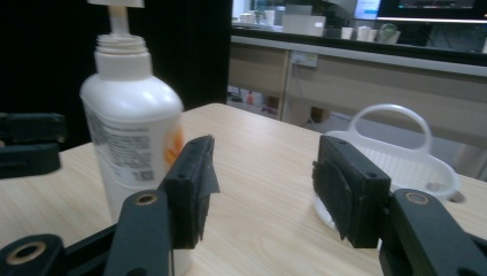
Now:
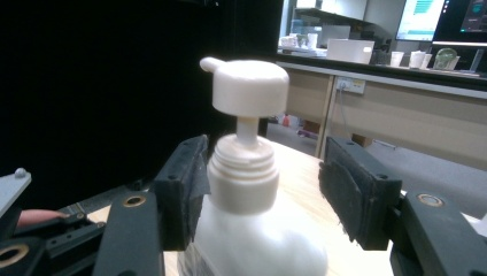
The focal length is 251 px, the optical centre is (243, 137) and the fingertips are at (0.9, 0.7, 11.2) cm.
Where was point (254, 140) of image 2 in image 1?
[125, 31]
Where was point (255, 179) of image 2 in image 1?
[122, 54]
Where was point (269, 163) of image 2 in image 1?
[134, 45]
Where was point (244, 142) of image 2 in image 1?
[117, 33]
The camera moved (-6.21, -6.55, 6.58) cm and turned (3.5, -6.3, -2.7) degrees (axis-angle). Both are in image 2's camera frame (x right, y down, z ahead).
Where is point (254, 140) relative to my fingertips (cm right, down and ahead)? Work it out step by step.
Match in image 1: (125, 31)
Lens distortion: small
With the camera's turn undone = (125, 31) rotated by (-3.5, 6.3, 2.7) degrees = (164, 48)
Shift in y = 48 - 140 = -92 px
Pixels from centre = 48 - 137 = -89 px
Depth = (focal length * move down - pixels from centre * move ahead) / shift = (251 * (-6.55) - (-89) * 6.58) / (-92) = (-1644.05 - (-585.62)) / (-92) = -1058.43 / (-92) = 11.5 cm
Right of the camera = (x - centre x) * depth / focal length = (254 - 243) * 11.5 / 251 = 0.5 cm
Down from the camera = (y - centre y) * depth / focal length = (140 - 137) * 11.5 / 251 = 0.1 cm
Offset = (right, down, depth) - fingertips = (0.5, 0.1, 11.5) - (0.9, 0.7, 11.2) = (-0.4, -0.6, 0.3) cm
Between the fingers? yes
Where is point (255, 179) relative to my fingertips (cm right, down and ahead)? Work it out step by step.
Match in image 1: (122, 54)
Lens distortion: small
With the camera's turn undone = (122, 54) rotated by (-3.5, 6.3, 2.7) degrees = (160, 69)
Shift in y = 69 - 179 = -110 px
Pixels from centre = 69 - 137 = -68 px
Depth = (focal length * move down - pixels from centre * move ahead) / shift = (251 * (-6.55) - (-68) * 6.58) / (-110) = (-1644.05 - (-447.44)) / (-110) = -1196.61 / (-110) = 10.9 cm
Right of the camera = (x - centre x) * depth / focal length = (255 - 243) * 10.9 / 251 = 0.5 cm
Down from the camera = (y - centre y) * depth / focal length = (179 - 137) * 10.9 / 251 = 1.8 cm
Offset = (right, down, depth) - fingertips = (0.5, 1.8, 10.9) - (0.9, 0.7, 11.2) = (-0.4, 1.1, -0.3) cm
Between the fingers? yes
